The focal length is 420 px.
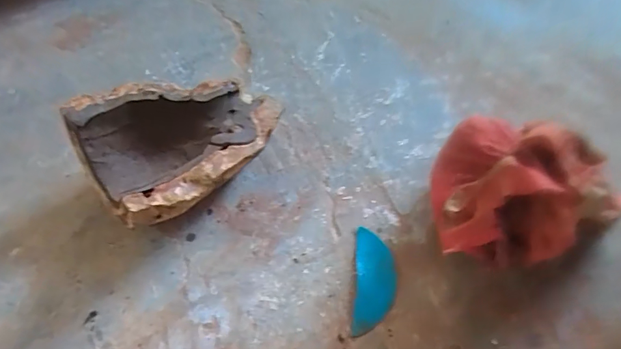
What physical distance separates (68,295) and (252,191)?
0.235m

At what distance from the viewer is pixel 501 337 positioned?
16.12 inches

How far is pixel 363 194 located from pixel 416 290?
0.439 feet

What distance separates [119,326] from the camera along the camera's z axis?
17.52 inches

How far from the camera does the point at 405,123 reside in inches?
23.04

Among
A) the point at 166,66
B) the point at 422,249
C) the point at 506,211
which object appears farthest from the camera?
the point at 166,66

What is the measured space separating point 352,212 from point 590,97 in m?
0.373

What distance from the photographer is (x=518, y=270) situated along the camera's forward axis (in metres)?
0.448

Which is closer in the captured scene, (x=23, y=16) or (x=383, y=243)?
(x=383, y=243)

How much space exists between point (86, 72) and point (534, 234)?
27.41 inches

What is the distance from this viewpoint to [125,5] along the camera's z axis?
2.621ft

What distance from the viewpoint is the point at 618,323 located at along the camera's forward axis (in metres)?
0.413

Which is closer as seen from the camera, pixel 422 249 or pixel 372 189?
pixel 422 249

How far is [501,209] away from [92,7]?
79.3 centimetres

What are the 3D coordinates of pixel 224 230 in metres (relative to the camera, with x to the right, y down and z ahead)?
(-0.104, 0.068, 0.507)

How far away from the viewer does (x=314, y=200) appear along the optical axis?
0.524 m

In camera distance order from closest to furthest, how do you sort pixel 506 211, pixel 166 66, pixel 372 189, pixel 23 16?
pixel 506 211
pixel 372 189
pixel 166 66
pixel 23 16

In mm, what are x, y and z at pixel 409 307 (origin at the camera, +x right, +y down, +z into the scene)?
(102, 137, 434)

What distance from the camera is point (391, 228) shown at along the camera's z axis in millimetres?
491

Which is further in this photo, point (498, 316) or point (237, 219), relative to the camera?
point (237, 219)

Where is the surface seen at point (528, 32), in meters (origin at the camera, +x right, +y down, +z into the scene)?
(0.336, -0.219, 0.647)

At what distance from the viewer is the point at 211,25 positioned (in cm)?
74.9

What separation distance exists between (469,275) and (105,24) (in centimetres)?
74.2
